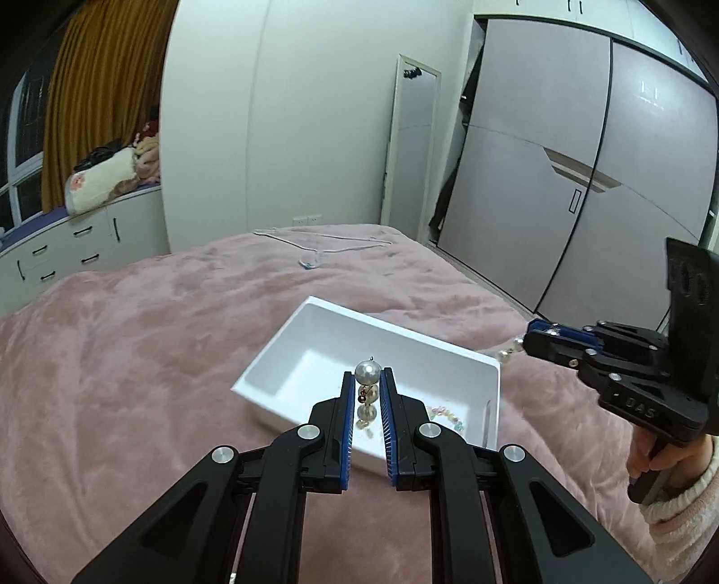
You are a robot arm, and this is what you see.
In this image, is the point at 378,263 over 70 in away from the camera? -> no
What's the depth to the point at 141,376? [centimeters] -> 31.6
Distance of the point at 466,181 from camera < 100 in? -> yes
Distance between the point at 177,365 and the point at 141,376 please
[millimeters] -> 67
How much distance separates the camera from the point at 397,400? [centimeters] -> 10.2
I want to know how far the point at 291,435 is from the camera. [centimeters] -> 7.5
